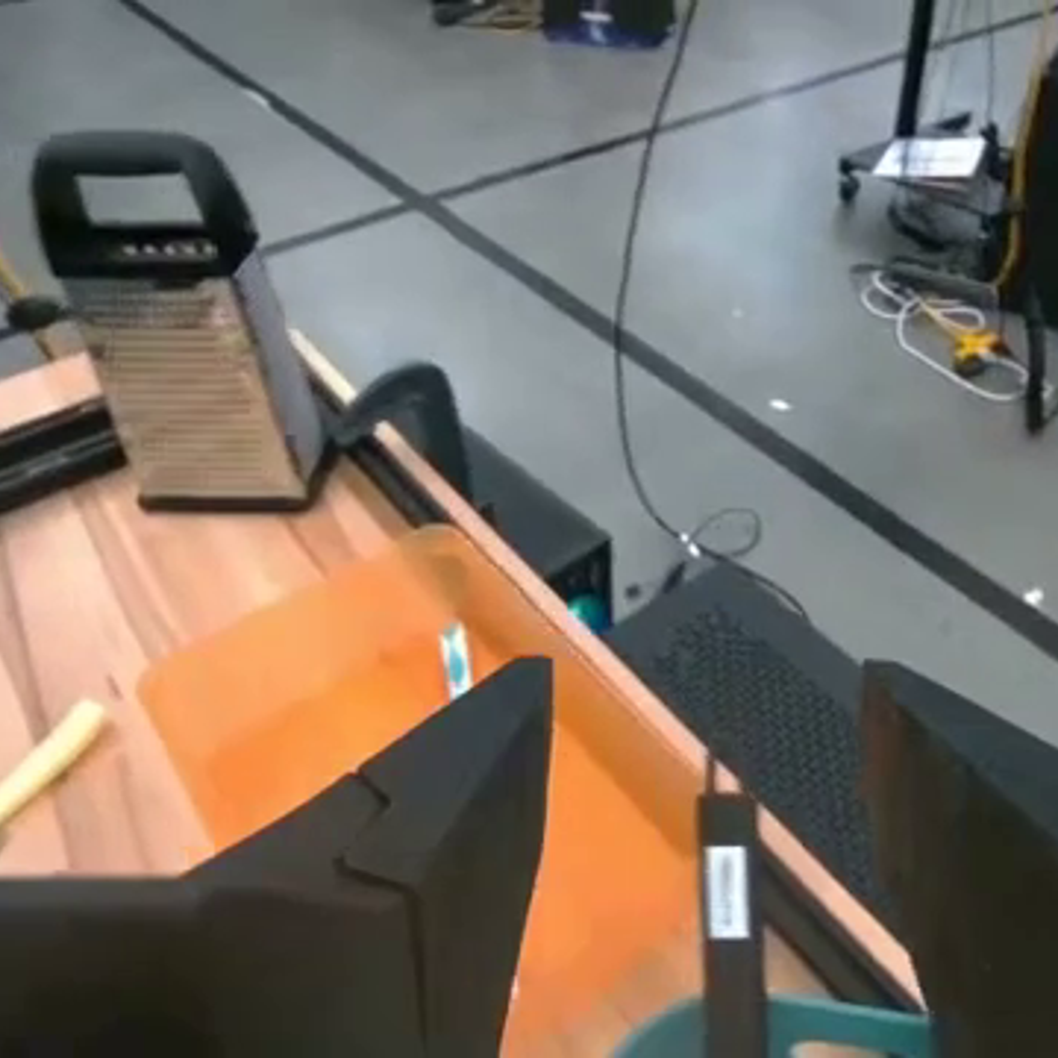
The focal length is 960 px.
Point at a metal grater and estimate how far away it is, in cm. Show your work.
Location: (177, 312)
Edge pixels: (112, 133), (245, 507)
Span in pixels = √((245 − 112)² + (507 − 133)²) = 397 px
Real span ≈ 24.5 cm
Distance = focal length × real span ÷ span in pixels = 960 × 24.5 ÷ 397 = 59.2 cm
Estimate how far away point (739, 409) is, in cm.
218.2
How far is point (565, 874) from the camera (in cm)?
46.3
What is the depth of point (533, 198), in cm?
308.2
